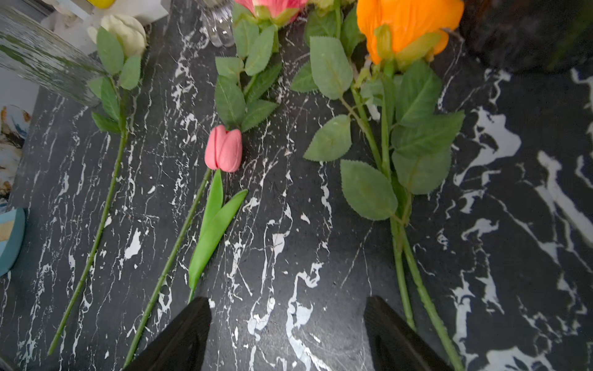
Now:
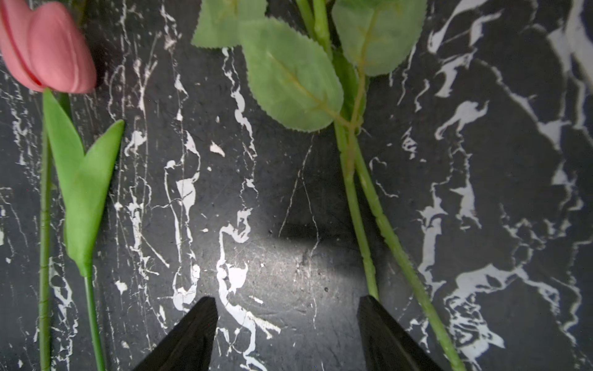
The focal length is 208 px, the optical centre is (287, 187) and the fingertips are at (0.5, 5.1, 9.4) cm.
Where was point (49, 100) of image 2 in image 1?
[217, 174]
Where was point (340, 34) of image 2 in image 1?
[396, 169]
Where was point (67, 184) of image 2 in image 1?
[206, 224]
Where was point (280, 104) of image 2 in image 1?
[359, 203]
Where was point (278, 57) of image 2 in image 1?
[361, 179]
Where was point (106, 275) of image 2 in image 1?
[202, 292]
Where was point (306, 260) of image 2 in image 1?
[359, 311]
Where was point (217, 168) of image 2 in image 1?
[303, 230]
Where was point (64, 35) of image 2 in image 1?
[236, 145]
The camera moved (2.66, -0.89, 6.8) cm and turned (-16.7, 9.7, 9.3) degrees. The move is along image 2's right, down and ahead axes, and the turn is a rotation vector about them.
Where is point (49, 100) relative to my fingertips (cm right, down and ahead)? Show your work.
Same point in image 1: (217, 174)
Lens distortion: small
With the camera's turn undone = (217, 174) rotated by (16.7, -9.7, -9.3) degrees = (163, 123)
Parallax in x = 163 - 49 = 114 px
Pixels from centre = 163 - 287 = -124 px
Depth = (focal length * move right - pixels from centre * move ahead) / parallax = (208 * 2.66 - (-124) * 6.8) / 114 = (553.28 - (-843.2)) / 114 = 1396.48 / 114 = 12.2 cm
Right of the camera ~ -14.0 cm
Down from the camera ~ -4.9 cm
Offset = (right, down, depth) - fingertips = (-14.0, -4.9, 12.2) - (0.5, 5.1, 9.4) = (-14.5, -10.0, 2.8) cm
Between the fingers? no
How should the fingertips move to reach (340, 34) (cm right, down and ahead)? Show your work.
Same point in image 1: (396, 169)
Lens distortion: small, but non-square pixels can throw off triangulation
Estimated depth ~ 9.3 cm
Right of the camera ~ 2.4 cm
Down from the camera ~ -6.4 cm
Offset = (right, down, depth) - fingertips = (2.4, -6.4, 9.3) - (0.5, 5.1, 9.4) = (1.9, -11.5, -0.1) cm
Between the fingers? no
